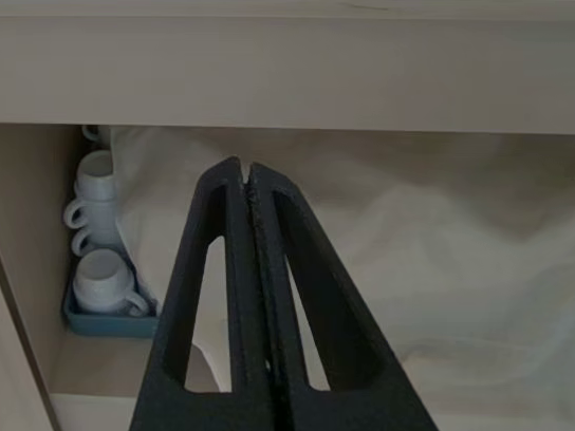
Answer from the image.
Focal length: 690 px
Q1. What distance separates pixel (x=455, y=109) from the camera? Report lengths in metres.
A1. 0.491 m.

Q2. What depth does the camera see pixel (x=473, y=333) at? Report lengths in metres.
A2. 0.782 m.

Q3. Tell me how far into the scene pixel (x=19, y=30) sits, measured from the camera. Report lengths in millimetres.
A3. 436 mm.

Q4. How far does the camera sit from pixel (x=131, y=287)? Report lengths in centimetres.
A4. 80.3 cm.

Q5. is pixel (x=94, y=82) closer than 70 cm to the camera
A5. Yes.

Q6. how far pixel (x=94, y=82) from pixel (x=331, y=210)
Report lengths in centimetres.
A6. 33.7 cm.

